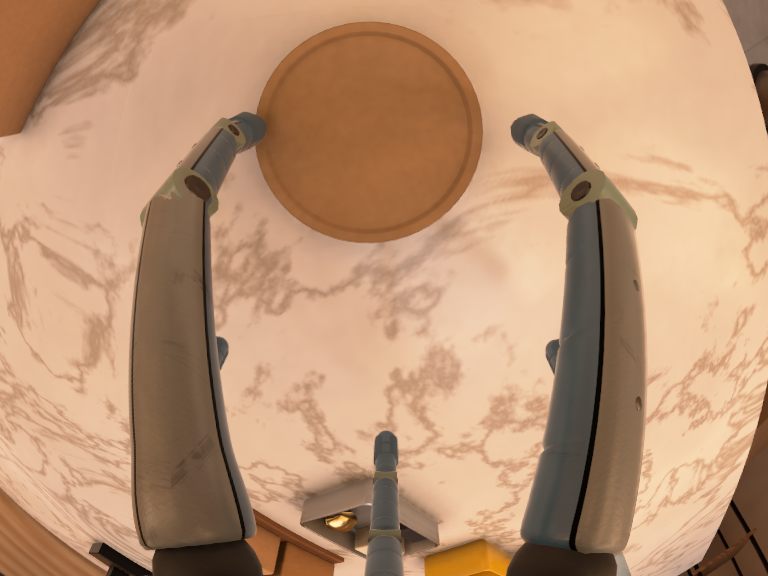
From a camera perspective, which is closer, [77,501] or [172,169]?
[172,169]

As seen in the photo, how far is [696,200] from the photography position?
19.9cm

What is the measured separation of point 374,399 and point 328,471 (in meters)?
0.114

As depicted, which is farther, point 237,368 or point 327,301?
point 237,368

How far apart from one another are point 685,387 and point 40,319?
0.698 metres

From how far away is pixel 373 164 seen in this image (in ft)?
0.507

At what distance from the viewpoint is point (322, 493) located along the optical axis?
338mm

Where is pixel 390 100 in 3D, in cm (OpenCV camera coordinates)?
(0.3, -8.2, 14.2)

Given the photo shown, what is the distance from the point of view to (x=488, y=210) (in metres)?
0.211

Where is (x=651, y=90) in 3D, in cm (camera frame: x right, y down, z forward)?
(18.2, -13.4, 16.9)

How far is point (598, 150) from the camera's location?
0.191 metres

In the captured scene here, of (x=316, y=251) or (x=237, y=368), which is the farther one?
(x=237, y=368)

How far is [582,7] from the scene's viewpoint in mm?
150

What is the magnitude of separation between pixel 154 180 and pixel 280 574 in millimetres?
462

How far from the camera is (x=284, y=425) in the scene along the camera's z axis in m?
0.293

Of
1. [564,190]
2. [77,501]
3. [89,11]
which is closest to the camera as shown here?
[564,190]

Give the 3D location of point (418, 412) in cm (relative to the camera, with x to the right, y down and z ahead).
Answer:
(2.9, 10.3, 28.3)

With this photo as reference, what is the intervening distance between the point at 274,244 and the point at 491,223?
0.454 ft

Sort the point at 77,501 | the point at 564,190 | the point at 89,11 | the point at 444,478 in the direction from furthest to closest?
1. the point at 77,501
2. the point at 444,478
3. the point at 89,11
4. the point at 564,190

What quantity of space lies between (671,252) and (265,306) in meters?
0.314

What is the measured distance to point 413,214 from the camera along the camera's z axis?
165 millimetres

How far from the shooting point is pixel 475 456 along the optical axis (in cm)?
31.1

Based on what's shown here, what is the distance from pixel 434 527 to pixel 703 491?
582 millimetres
